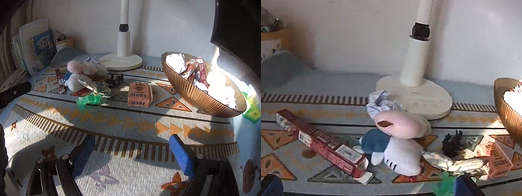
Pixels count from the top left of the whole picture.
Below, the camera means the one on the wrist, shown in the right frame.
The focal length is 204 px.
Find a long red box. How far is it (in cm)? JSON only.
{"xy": [324, 146], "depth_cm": 24.8}
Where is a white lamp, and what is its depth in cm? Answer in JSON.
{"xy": [422, 54], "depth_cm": 37.4}
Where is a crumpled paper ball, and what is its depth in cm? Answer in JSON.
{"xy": [384, 103], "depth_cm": 31.3}
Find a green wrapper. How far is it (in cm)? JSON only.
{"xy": [445, 189], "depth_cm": 21.5}
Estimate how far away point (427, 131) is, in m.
0.30
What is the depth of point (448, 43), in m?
0.44
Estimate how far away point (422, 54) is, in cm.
37.3
